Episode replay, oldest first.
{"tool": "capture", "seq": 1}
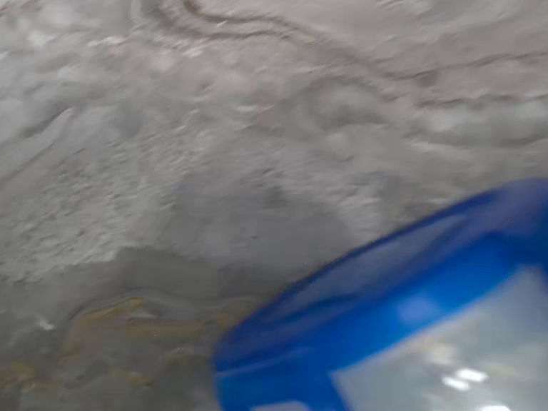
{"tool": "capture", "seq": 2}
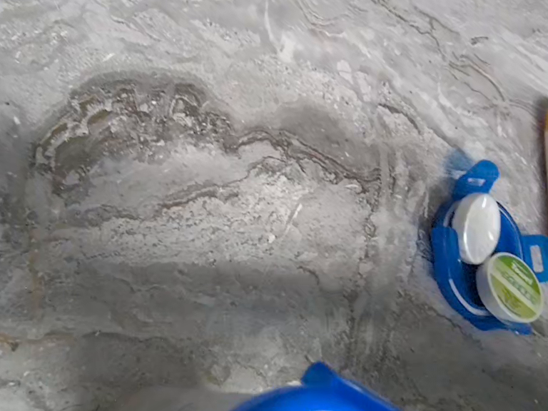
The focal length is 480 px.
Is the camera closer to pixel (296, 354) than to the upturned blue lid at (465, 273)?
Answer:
Yes.
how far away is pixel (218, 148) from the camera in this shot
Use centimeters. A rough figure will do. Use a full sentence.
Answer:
In this image, the depth of pixel (218, 148) is roughly 26 cm.
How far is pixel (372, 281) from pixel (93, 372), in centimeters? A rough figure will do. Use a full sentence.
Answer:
The distance of pixel (372, 281) from pixel (93, 372) is about 17 cm.
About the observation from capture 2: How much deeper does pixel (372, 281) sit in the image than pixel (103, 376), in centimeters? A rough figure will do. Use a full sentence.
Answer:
The additional distance from the camera to pixel (372, 281), beyond pixel (103, 376), is 10 cm.
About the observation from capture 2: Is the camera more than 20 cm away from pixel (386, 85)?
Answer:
Yes.
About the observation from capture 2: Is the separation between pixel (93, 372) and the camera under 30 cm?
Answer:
Yes.
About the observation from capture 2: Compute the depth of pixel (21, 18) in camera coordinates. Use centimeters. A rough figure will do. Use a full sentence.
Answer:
Pixel (21, 18) appears at a camera distance of 22 cm.
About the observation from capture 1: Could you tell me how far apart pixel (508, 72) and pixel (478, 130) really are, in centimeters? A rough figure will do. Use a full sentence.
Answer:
As the crow flies, pixel (508, 72) to pixel (478, 130) is 3 cm.
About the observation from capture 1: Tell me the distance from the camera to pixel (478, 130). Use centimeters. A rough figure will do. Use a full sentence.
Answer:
The distance from the camera to pixel (478, 130) is 21 cm.
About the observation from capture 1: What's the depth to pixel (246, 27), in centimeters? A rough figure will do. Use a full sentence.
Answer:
The photo places pixel (246, 27) at a depth of 20 cm.
